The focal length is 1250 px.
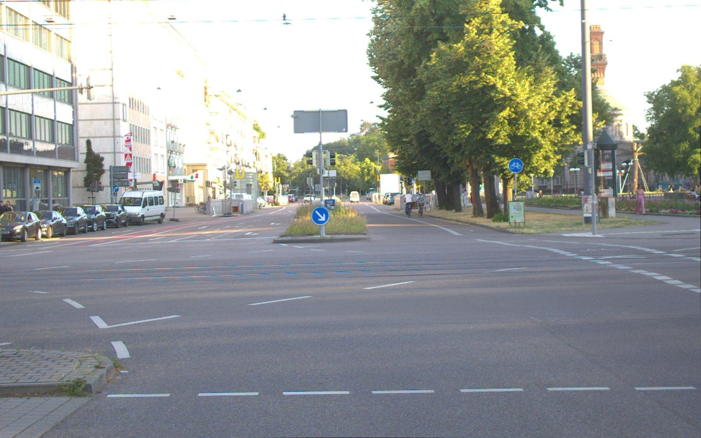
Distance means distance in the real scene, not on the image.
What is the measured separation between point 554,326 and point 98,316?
5.94 metres

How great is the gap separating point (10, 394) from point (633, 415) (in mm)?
4794

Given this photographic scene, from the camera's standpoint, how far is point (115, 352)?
12.8 metres

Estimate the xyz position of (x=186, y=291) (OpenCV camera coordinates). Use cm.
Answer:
(-256, 121, 1985)

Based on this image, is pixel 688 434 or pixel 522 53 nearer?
pixel 688 434

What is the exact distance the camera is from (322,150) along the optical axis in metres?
46.2

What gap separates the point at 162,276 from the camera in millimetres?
24383

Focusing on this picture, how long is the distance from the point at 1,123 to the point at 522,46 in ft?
113

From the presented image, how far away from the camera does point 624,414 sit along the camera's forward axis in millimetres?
8977

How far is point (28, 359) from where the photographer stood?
11540 mm

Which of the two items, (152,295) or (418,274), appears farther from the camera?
(418,274)

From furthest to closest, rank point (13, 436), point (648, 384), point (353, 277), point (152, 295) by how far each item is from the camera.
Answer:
point (353, 277) > point (152, 295) > point (648, 384) > point (13, 436)

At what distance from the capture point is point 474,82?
193 ft

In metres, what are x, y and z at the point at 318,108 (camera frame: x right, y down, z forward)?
(-1.08, -3.88, 46.14)

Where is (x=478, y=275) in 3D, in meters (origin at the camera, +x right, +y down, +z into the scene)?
(2.31, 1.08, 22.26)

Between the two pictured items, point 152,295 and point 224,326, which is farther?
point 152,295

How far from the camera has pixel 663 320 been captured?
15269mm

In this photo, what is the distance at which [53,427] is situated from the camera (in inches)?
338

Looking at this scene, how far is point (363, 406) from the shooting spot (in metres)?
9.53

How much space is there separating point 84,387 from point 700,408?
472 centimetres

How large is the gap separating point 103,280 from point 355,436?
15977 millimetres

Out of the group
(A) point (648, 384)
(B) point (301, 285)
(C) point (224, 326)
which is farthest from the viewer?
(B) point (301, 285)

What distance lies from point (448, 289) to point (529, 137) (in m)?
40.4
